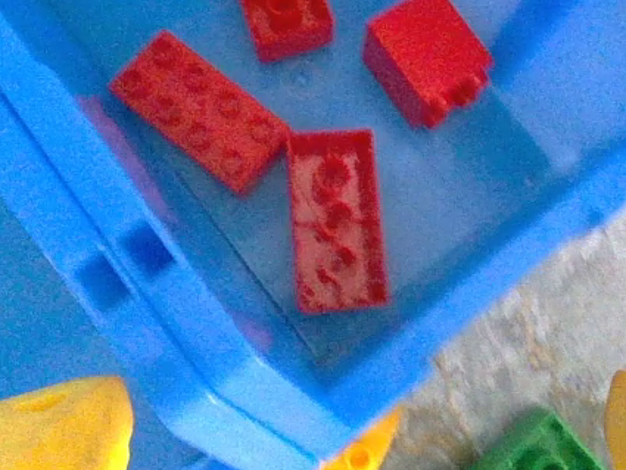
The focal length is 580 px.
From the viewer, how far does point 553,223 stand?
0.17 m

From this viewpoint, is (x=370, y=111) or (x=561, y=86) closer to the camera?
(x=561, y=86)

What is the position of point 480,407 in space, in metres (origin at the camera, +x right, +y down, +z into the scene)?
(0.065, 0.067, 0.225)

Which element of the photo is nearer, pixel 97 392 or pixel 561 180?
pixel 97 392

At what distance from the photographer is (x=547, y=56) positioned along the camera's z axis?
0.618ft

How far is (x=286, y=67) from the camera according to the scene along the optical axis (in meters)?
0.24

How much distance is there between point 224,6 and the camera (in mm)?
241

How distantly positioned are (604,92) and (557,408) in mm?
124

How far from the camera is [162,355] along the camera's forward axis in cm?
11.8

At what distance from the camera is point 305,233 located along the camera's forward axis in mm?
213

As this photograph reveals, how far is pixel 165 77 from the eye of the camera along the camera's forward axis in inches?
8.77

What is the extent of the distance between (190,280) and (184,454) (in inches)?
4.99

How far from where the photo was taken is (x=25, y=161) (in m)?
0.12

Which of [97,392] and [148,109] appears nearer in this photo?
[97,392]

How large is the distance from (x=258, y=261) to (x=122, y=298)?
4.31 inches

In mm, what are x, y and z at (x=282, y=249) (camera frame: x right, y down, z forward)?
(-12, 5, 230)

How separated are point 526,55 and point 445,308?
98 mm

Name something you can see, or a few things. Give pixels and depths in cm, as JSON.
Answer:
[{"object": "blue tray", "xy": [204, 380], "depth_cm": 11.8}]
